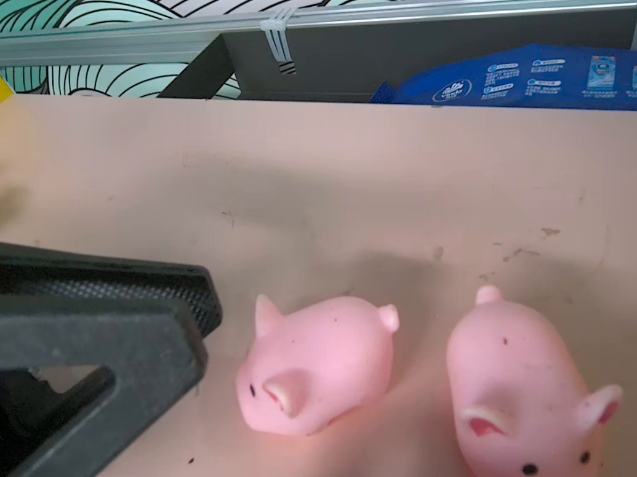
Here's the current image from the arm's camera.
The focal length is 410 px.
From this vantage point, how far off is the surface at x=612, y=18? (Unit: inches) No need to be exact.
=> 11 in
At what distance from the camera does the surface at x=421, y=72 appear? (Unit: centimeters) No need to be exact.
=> 34 cm
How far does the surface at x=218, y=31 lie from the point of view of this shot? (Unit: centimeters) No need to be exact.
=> 40 cm
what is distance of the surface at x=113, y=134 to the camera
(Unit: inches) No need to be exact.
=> 10 in
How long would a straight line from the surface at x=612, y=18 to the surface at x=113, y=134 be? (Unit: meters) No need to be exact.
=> 0.32 m
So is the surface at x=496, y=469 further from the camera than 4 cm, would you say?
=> Yep
